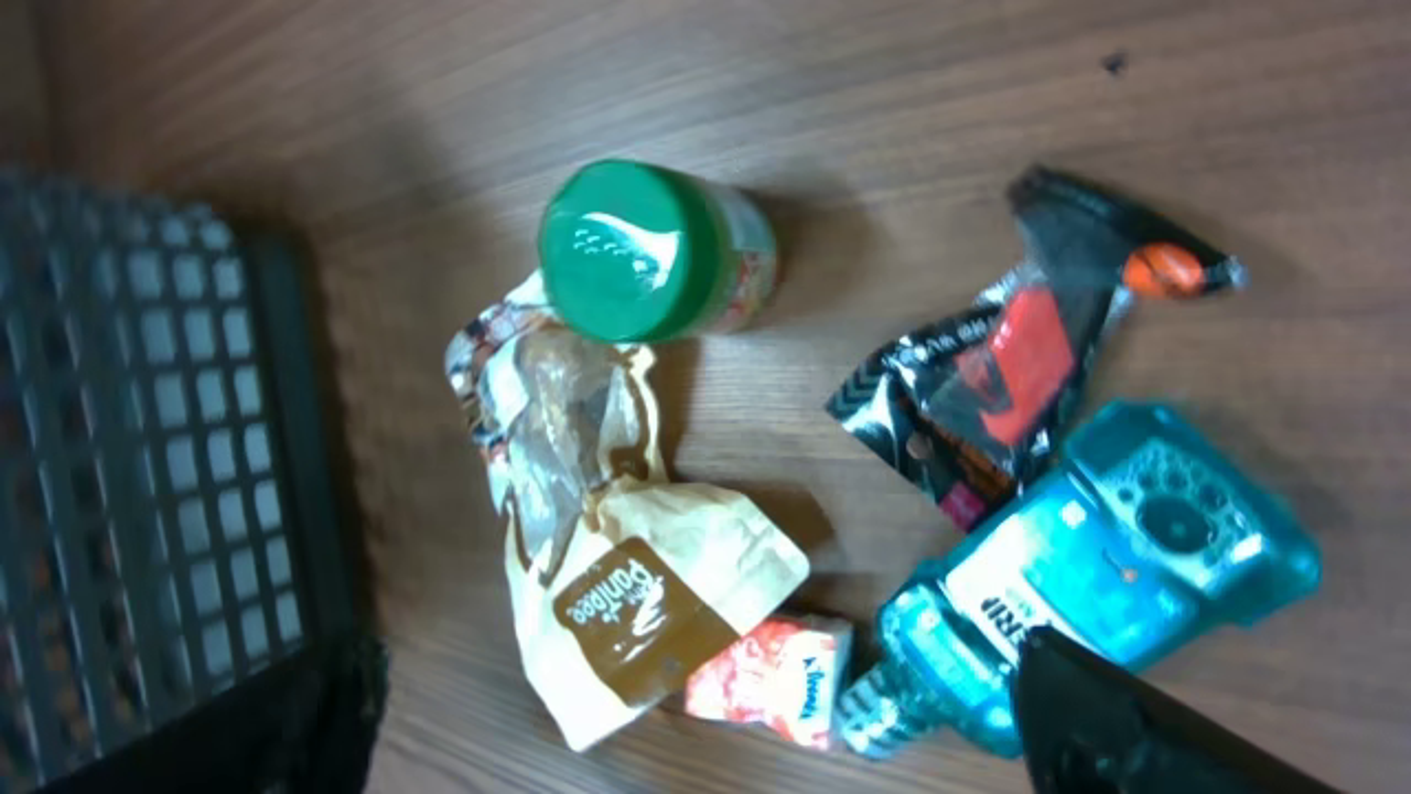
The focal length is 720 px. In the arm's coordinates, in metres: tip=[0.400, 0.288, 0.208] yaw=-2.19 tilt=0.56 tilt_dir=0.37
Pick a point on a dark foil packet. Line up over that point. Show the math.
Dark foil packet: at (957, 400)
Where the gripper would land: (949, 427)
Offset right in the image ~ 0.003 m
Offset up in the image ~ 0.011 m
Image right, in the arm's axes = (cos(yaw), sin(yaw)) = (cos(-2.19), sin(-2.19)) = (-0.580, -0.814)
Image up, in the arm's axes = (-sin(yaw), cos(yaw)) = (0.814, -0.580)
Move = offset right * image right + offset up * image up = 0.003 * (-0.580, -0.814) + 0.011 * (0.814, -0.580) = (0.007, -0.009) m
Goal = tip + move = (0.400, 0.288) + (0.007, -0.009) = (0.407, 0.279) m
Length of the move = sqrt(0.007**2 + (-0.009)**2) = 0.011 m
Lined up to begin with (within 0.02 m)? 0.011 < 0.02, so yes
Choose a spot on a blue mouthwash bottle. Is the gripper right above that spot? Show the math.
Blue mouthwash bottle: at (1143, 550)
Where the gripper would land: (949, 427)
Offset right in the image ~ 0.065 m
Offset up in the image ~ -0.031 m
Image right, in the arm's axes = (cos(yaw), sin(yaw)) = (cos(-2.19), sin(-2.19)) = (-0.580, -0.814)
Image up, in the arm's axes = (-sin(yaw), cos(yaw)) = (0.814, -0.580)
Move = offset right * image right + offset up * image up = 0.065 * (-0.580, -0.814) + (-0.031) * (0.814, -0.580) = (-0.063, -0.035) m
Goal = tip + move = (0.400, 0.288) + (-0.063, -0.035) = (0.337, 0.253) m
Length of the move = sqrt((-0.063)**2 + (-0.035)**2) = 0.072 m
Lined up (within 0.02 m)? 0.072 >= 0.02, so no
